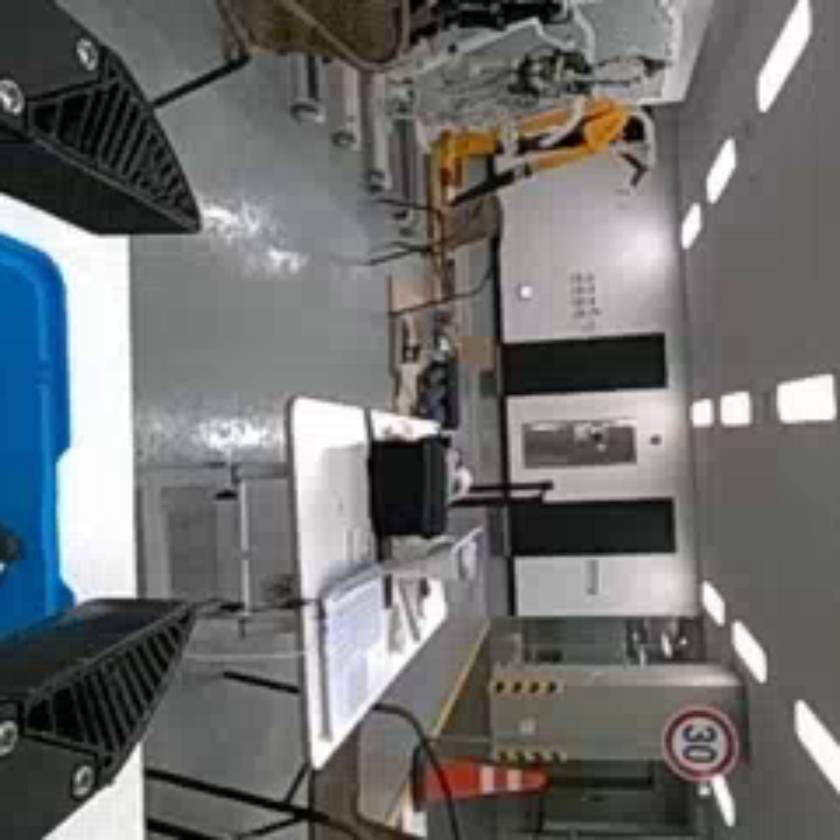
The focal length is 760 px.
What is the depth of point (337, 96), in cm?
385.7
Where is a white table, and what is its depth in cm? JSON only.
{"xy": [99, 351], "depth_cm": 62.5}
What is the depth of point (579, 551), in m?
9.092
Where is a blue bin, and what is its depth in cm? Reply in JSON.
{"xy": [50, 351], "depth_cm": 45.4}
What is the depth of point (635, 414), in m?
8.972
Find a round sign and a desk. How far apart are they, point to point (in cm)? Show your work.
Round sign: at (698, 743), depth ≈ 488.0 cm
Desk: at (323, 460), depth ≈ 133.2 cm
Offset across the image ≈ 270.2 cm
Depth offset = 488.0 - 133.2 = 354.8 cm
Total distance = sqrt(offset across the image^2 + depth offset^2) = sqrt(270.2^2 + 354.8^2) = 446.0 cm
